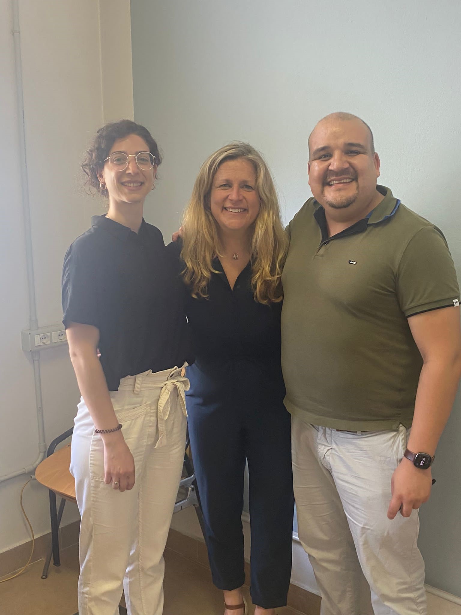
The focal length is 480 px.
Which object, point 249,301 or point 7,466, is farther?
point 7,466

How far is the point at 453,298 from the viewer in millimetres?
1117

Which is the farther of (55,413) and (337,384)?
(55,413)

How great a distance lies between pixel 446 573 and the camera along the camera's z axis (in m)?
1.53

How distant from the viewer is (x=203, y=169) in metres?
1.53

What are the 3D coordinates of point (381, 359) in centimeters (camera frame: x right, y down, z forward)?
(39, 13, 125)

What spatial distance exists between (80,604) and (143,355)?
0.72 m

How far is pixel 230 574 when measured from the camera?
5.35 feet

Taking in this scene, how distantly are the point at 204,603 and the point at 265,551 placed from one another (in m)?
0.54

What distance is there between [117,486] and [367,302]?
815mm

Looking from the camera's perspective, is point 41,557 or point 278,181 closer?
point 278,181

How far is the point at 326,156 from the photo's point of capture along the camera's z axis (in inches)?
52.0

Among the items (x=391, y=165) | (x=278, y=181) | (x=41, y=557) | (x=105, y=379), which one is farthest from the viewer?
(x=41, y=557)

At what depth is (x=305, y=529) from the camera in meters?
1.47

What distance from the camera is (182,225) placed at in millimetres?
1599

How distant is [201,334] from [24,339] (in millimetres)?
945

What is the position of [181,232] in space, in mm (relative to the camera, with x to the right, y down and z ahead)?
(-161, -246, 1578)

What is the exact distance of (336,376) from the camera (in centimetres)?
128

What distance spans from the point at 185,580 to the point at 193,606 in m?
0.16

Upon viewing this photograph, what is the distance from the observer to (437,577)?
5.07 ft

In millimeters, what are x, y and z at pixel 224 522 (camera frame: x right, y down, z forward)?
(-21, 712, 1582)

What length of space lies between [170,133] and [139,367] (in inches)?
49.4

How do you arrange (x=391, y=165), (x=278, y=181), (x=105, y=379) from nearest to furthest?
(x=105, y=379), (x=391, y=165), (x=278, y=181)
